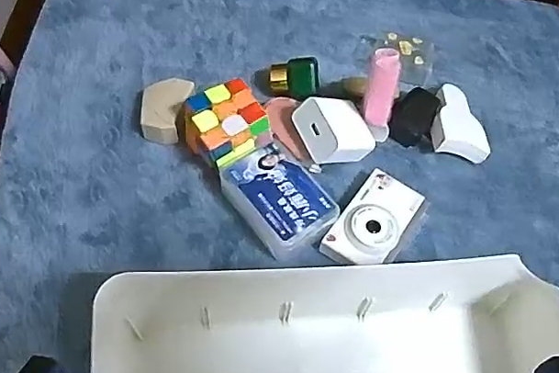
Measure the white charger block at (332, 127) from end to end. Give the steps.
Physical size ≈ 6.1 cm
Endpoints: (316, 96), (349, 161)
Apparent size = √((349 − 316)² + (161 − 96)²) = 73 px
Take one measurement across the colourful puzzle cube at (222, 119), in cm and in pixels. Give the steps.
Physical size ≈ 6.4 cm
Endpoints: (207, 89), (241, 157)
Apparent size = √((241 − 207)² + (157 − 89)²) = 76 px
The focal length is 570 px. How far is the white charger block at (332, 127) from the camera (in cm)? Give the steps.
Depth = focal length × physical size / apparent size = 570 × 6.1 / 73 = 47.6 cm
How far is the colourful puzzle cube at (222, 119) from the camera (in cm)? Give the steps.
Depth = focal length × physical size / apparent size = 570 × 6.4 / 76 = 48.0 cm
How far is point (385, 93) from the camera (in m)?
0.465
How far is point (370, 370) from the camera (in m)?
0.409
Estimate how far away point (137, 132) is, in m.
0.494
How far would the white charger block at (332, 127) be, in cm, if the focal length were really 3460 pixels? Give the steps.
Depth = focal length × physical size / apparent size = 3460 × 6.1 / 73 = 289.1 cm
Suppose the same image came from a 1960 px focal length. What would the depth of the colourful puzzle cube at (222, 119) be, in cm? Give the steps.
Depth = focal length × physical size / apparent size = 1960 × 6.4 / 76 = 165.1 cm
